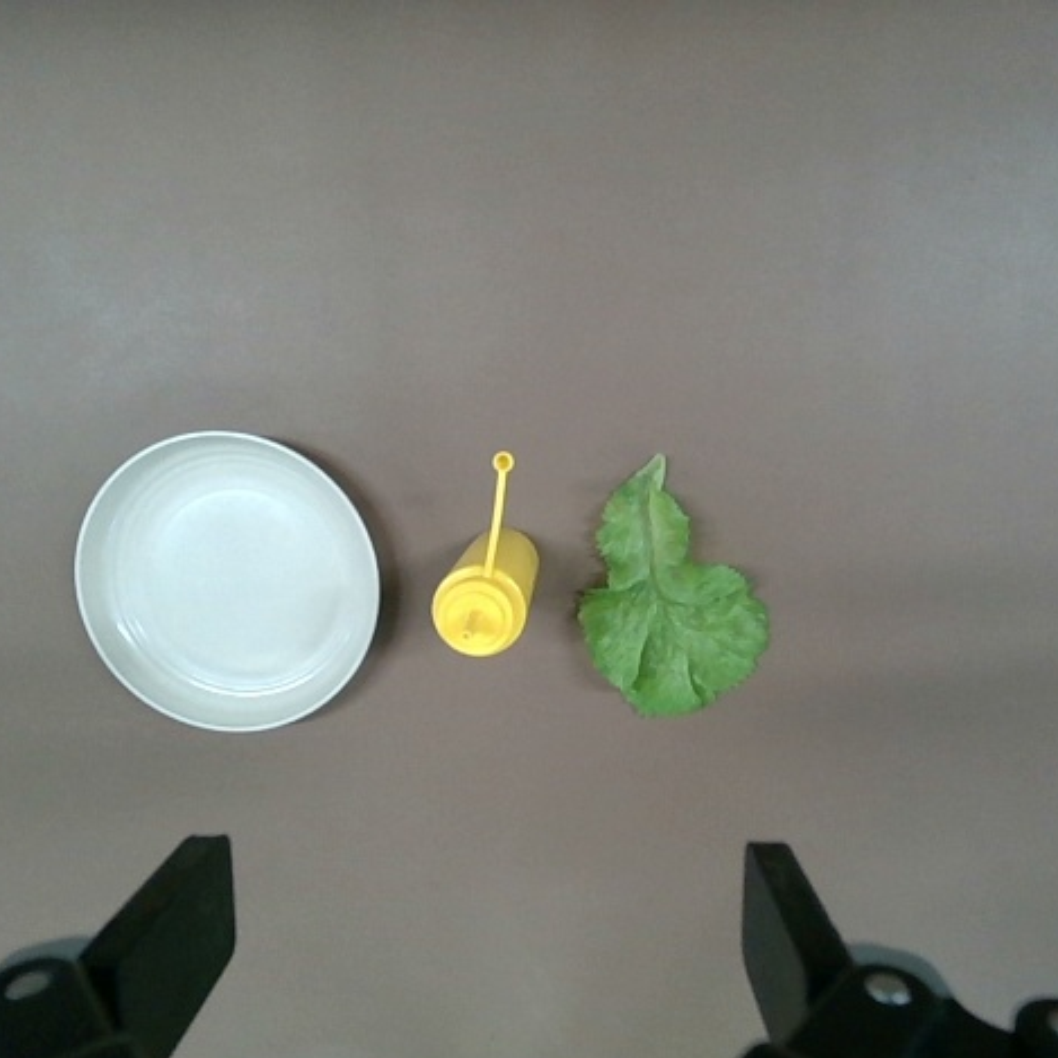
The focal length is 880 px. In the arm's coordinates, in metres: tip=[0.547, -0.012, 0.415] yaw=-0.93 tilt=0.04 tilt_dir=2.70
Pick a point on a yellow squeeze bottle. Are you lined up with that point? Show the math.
Yellow squeeze bottle: at (486, 596)
Where the gripper would land: (552, 550)
Offset right in the image: about -0.029 m
Offset up in the image: about -0.001 m
Image right, in the arm's axes = (cos(yaw), sin(yaw)) = (cos(-0.93), sin(-0.93)) = (0.598, -0.802)
Image up, in the arm's axes = (-sin(yaw), cos(yaw)) = (0.802, 0.598)
Move = offset right * image right + offset up * image up = -0.029 * (0.598, -0.802) + (-0.001) * (0.802, 0.598) = (-0.018, 0.023) m
Target = tip + move = (0.547, -0.012) + (-0.018, 0.023) = (0.529, 0.011) m
Length of the move = sqrt((-0.018)^2 + 0.023^2) = 0.029 m
Lined up (within 0.02 m)? 0.029 >= 0.02, so no
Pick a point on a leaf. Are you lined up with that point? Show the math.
Leaf: at (675, 630)
Where the gripper would land: (552, 550)
Offset right in the image: about 0.081 m
Offset up in the image: about -0.052 m
Image right, in the arm's axes = (cos(yaw), sin(yaw)) = (cos(-0.93), sin(-0.93)) = (0.598, -0.802)
Image up, in the arm's axes = (-sin(yaw), cos(yaw)) = (0.802, 0.598)
Move = offset right * image right + offset up * image up = 0.081 * (0.598, -0.802) + (-0.052) * (0.802, 0.598) = (0.007, -0.096) m
Target = tip + move = (0.547, -0.012) + (0.007, -0.096) = (0.554, -0.108) m
Length of the move = sqrt(0.007^2 + (-0.096)^2) = 0.096 m
Lined up (within 0.02 m)? 0.096 >= 0.02, so no
